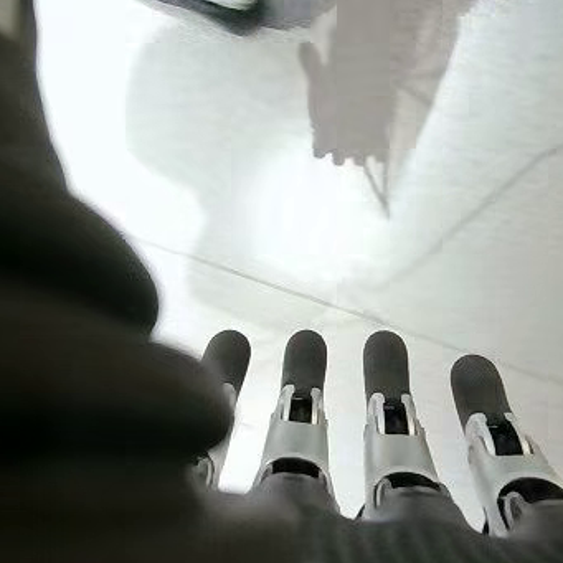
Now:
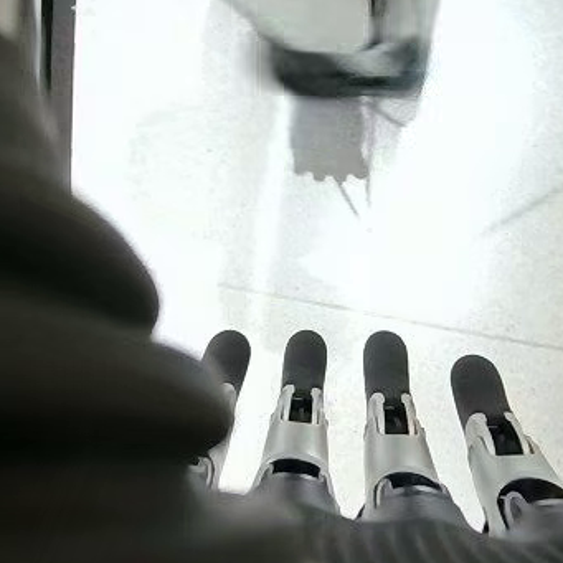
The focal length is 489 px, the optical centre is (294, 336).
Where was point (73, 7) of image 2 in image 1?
out of view
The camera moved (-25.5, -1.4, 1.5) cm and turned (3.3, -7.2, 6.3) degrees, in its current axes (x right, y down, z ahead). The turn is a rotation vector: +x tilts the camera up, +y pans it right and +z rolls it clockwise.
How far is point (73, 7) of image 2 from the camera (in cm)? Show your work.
In image 1: out of view, so can't triangulate
Depth ~ 53.5 cm
